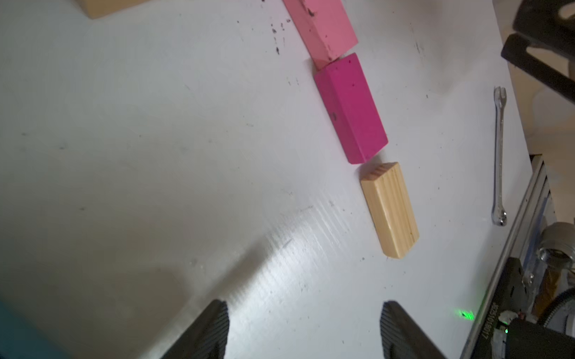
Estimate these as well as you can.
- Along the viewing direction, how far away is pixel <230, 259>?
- 11.9 cm
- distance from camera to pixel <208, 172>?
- 11.5 cm
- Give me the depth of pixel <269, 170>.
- 12.9 cm
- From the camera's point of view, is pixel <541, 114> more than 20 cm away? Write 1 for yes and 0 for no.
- 1
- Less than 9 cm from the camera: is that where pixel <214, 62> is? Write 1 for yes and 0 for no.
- 0
